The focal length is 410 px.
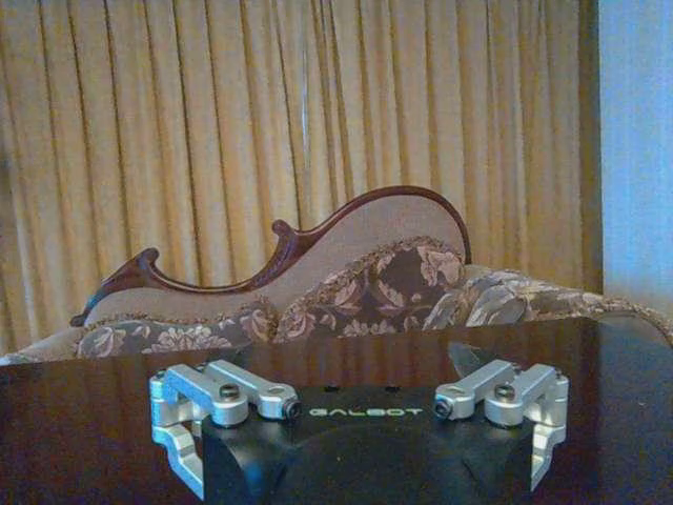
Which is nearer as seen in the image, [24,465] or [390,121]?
[24,465]

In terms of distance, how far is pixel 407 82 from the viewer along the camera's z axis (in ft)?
7.45

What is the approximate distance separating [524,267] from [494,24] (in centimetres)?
137.0

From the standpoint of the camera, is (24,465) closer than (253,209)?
Yes

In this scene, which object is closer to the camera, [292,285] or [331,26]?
[292,285]

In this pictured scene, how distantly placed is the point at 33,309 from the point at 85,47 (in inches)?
55.82

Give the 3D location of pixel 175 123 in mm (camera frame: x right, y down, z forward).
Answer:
(-835, -703, 2178)

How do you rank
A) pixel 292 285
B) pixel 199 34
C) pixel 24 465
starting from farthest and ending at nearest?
pixel 199 34 > pixel 292 285 > pixel 24 465

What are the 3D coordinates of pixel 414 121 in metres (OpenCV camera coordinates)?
(0.461, -0.749, 2.293)

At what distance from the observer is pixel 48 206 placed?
218.9 cm

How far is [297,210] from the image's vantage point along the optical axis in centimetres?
224.1

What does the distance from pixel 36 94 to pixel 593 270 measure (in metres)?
3.20

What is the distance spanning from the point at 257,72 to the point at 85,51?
2.925 ft

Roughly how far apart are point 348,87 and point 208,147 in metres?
0.82

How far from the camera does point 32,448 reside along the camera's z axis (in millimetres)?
361

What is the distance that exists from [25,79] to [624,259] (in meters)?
3.07

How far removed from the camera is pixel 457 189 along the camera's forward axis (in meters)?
2.32

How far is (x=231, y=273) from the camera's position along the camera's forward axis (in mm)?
2286

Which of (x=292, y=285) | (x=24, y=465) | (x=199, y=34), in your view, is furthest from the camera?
(x=199, y=34)

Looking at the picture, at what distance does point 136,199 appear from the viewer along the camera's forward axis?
7.245ft

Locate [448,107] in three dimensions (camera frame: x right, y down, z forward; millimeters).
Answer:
(648, -824, 2286)

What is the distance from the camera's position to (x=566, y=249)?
2.37m

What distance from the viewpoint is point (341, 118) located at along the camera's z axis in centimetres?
225.7
